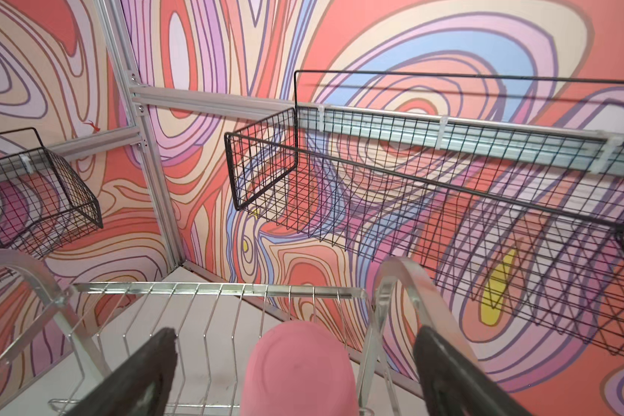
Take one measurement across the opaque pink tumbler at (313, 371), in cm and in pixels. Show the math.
Real size ~ 5.8 cm
Edge pixels: (246, 371), (352, 371)
Apparent size = 352 - 246 = 106 px
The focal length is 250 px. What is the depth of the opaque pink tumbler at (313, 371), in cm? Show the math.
Distance = focal length * real size / apparent size = 250 * 5.8 / 106 = 13.7 cm
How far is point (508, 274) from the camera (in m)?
0.348
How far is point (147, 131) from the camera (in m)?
0.609
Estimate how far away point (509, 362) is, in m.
0.391
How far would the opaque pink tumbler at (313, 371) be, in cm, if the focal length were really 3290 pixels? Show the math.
Distance = focal length * real size / apparent size = 3290 * 5.8 / 106 = 180.0 cm
